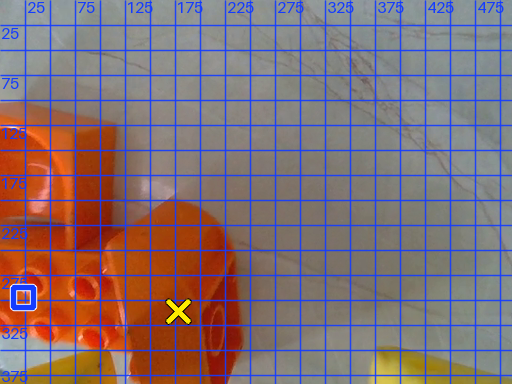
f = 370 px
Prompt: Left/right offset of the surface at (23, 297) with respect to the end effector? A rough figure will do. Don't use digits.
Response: left by six centimetres

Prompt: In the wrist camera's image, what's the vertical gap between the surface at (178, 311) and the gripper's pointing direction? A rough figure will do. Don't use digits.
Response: up by two centimetres

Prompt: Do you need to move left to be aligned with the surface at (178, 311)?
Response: yes

